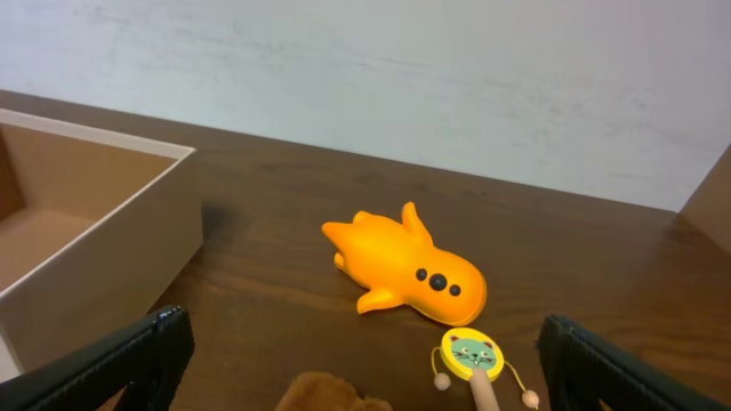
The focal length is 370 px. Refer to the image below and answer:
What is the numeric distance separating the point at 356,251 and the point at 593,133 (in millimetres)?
478

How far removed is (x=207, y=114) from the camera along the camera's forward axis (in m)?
0.604

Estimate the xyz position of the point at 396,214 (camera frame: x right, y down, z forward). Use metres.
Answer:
(0.045, 0.013, 0.478)

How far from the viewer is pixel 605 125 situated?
57.8cm

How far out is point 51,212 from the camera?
0.364 metres

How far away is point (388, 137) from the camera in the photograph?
23.90 inches

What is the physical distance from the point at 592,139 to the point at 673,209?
0.214 m

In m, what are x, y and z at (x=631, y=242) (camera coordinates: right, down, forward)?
(0.377, 0.054, 0.515)

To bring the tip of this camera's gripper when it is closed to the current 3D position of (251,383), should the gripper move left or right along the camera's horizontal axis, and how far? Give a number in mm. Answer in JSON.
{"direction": "left", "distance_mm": 76}

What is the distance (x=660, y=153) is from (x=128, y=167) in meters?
0.745

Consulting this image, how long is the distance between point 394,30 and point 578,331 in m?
0.524

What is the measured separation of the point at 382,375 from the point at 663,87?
1.948 ft

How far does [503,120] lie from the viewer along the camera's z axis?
0.583m

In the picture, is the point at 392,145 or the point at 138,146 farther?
the point at 392,145

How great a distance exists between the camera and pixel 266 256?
368mm

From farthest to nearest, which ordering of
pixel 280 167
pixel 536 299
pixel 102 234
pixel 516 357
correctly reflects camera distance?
pixel 280 167, pixel 536 299, pixel 516 357, pixel 102 234

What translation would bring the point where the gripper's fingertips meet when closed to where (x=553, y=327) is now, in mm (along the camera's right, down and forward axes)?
(47, -5, -5)

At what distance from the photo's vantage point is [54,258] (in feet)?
0.631

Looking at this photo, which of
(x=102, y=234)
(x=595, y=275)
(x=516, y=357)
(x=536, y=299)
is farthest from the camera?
(x=595, y=275)

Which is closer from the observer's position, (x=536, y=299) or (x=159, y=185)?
(x=159, y=185)

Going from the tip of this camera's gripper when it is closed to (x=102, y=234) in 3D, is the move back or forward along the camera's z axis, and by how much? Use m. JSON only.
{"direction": "forward", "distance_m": 0.128}

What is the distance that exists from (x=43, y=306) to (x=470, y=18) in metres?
0.550

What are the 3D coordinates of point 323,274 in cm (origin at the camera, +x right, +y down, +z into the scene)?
(-3.7, 6.8, 35.9)

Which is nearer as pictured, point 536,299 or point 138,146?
point 138,146

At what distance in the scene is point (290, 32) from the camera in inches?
21.08

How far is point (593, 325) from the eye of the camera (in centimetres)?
35.9

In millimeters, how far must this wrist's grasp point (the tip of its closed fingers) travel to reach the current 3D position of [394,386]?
203
